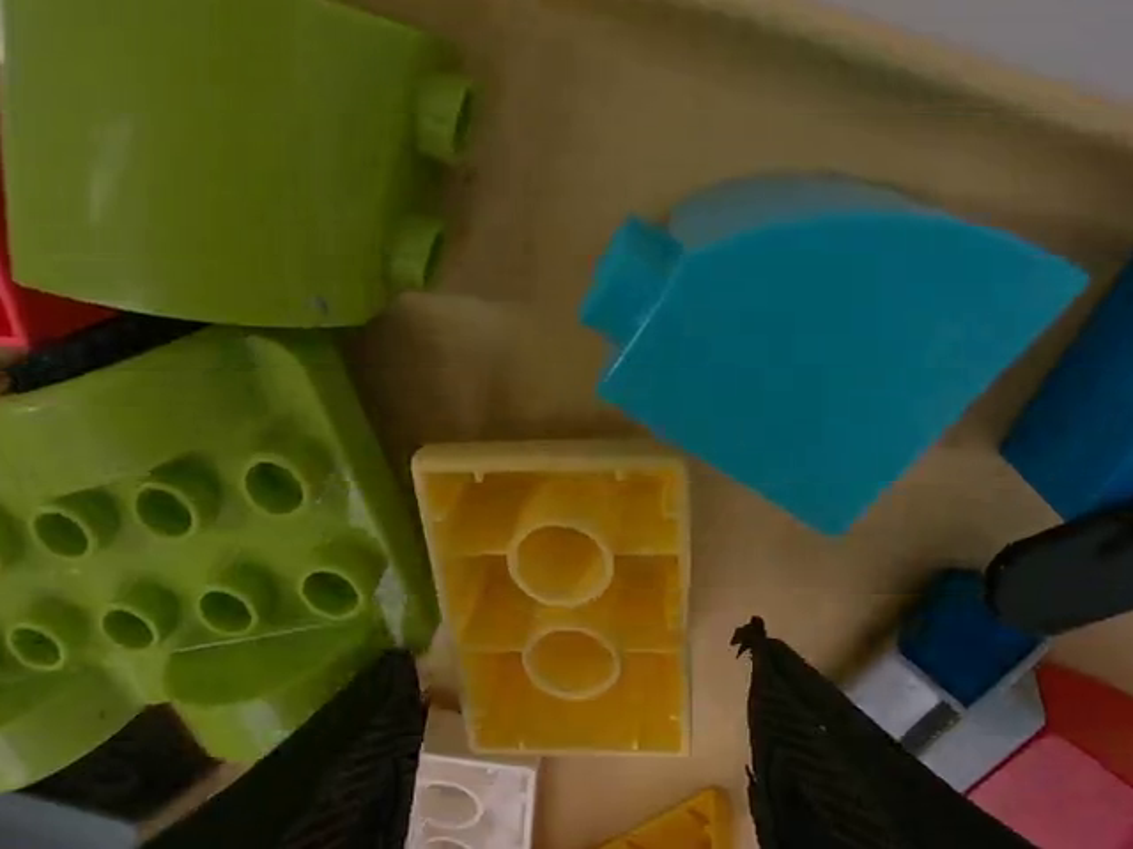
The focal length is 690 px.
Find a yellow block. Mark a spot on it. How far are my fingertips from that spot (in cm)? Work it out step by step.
Where the fingertips would meet: pixel (585, 681), depth: about 9.5 cm
Yellow block: pixel (662, 658), depth: about 9.5 cm
Forward = object depth - fingertip depth = 9.5 - 9.5 = 0.0 cm
Right of the fingertips: about 1.1 cm
Down from the fingertips: about -0.3 cm
Total distance = sqrt(forward^2 + right^2 + down^2) = sqrt(0.0^2 + 1.1^2 + (-0.3)^2) = 1.1 cm
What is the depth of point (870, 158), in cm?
8.3
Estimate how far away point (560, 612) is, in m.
0.090
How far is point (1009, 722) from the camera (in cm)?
9.5
